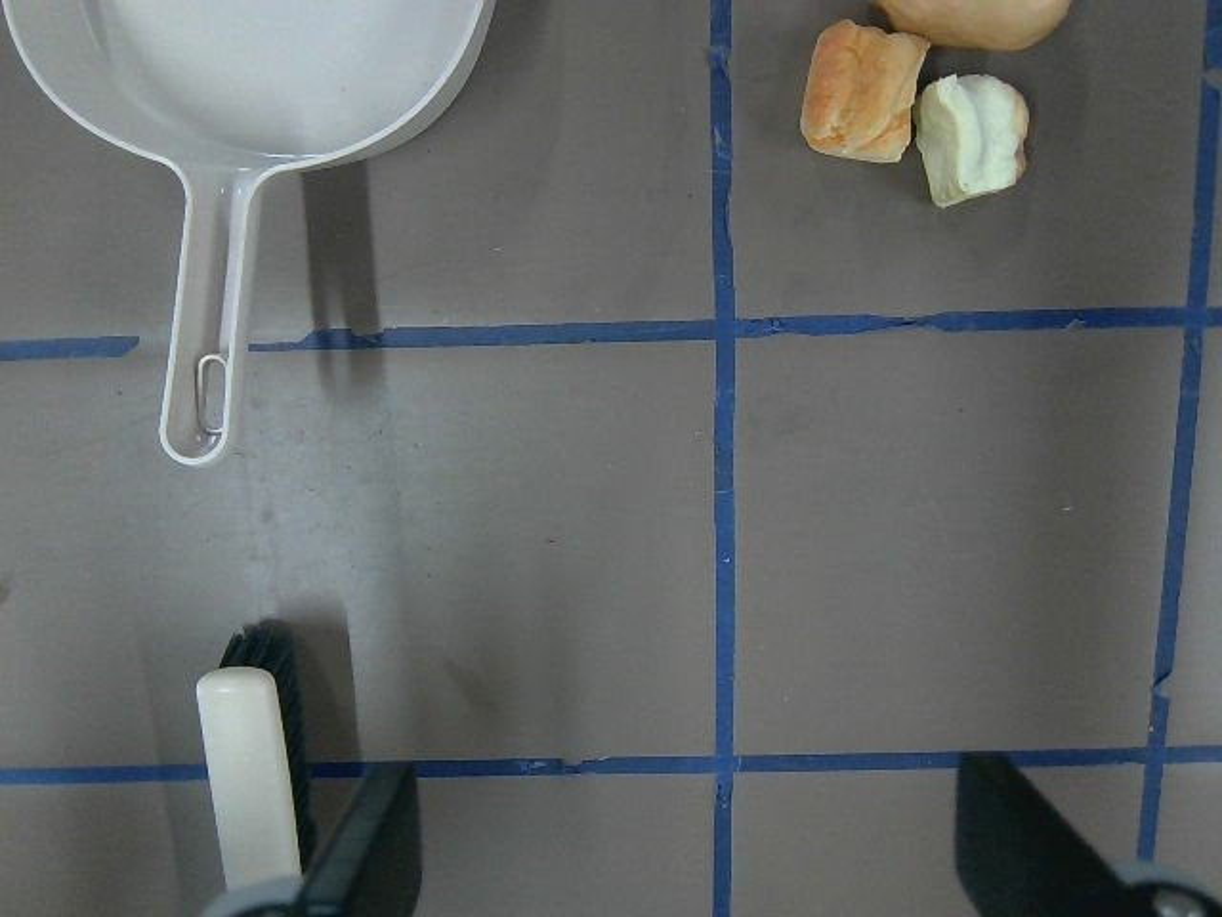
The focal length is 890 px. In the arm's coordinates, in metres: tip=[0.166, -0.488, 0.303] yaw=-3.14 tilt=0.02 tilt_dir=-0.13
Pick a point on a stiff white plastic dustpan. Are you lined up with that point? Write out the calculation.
Stiff white plastic dustpan: at (235, 94)
Where the gripper would land: (649, 504)
Error right in the image ~ -0.200 m
Error up in the image ~ 0.210 m
Image right, in the arm's axes = (cos(yaw), sin(yaw)) = (cos(-3.14), sin(-3.14)) = (-1.000, -0.002)
Image up, in the arm's axes = (-sin(yaw), cos(yaw)) = (0.002, -1.000)
Move = error right * image right + error up * image up = -0.200 * (-1.000, -0.002) + 0.210 * (0.002, -1.000) = (0.200, -0.210) m
New position = tip + move = (0.166, -0.488) + (0.200, -0.210) = (0.366, -0.698) m
Distance to move = sqrt(0.200**2 + (-0.210)**2) = 0.290 m
Lined up (within 0.02 m)? 0.290 >= 0.02, so no
